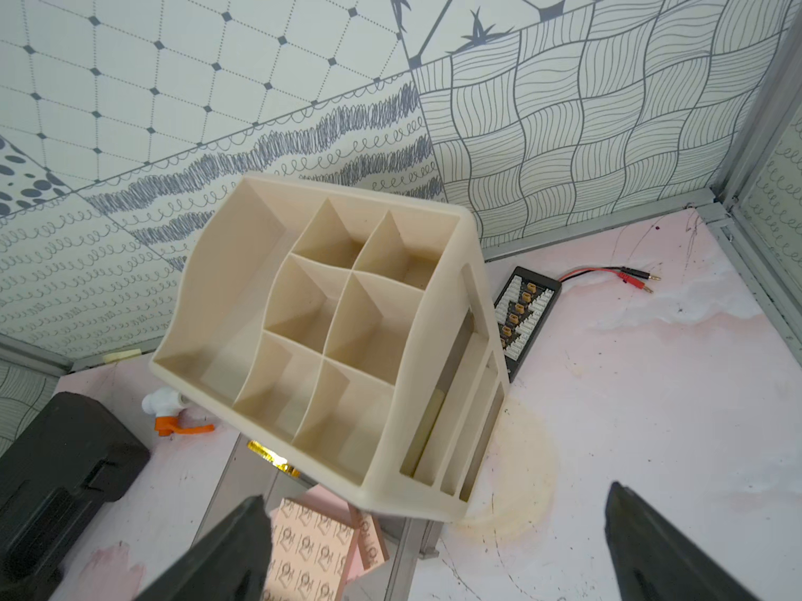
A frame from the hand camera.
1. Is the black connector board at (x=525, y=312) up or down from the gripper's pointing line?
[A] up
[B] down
[B]
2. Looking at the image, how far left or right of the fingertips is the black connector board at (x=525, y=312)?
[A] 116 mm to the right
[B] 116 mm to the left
[A]
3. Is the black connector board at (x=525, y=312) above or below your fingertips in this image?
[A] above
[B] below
[A]
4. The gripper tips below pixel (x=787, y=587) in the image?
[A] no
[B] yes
[A]
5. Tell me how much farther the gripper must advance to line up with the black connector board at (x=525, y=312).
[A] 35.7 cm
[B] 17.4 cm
[A]
